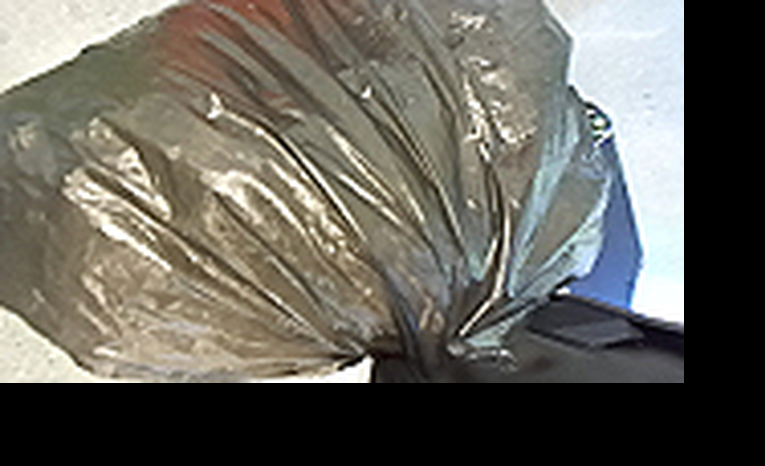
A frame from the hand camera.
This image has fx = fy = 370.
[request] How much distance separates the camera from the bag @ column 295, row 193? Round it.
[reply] 12 centimetres
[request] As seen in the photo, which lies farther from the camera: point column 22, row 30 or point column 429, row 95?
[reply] point column 22, row 30
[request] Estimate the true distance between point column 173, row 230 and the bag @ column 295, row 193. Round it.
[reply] 5 centimetres
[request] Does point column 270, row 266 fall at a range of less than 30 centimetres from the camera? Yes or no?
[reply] yes
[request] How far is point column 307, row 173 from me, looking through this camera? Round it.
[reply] 12 centimetres
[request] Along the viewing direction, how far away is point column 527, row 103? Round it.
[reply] 13 centimetres
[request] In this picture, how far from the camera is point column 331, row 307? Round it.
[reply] 13 centimetres
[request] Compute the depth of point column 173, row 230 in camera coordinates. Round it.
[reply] 13 centimetres
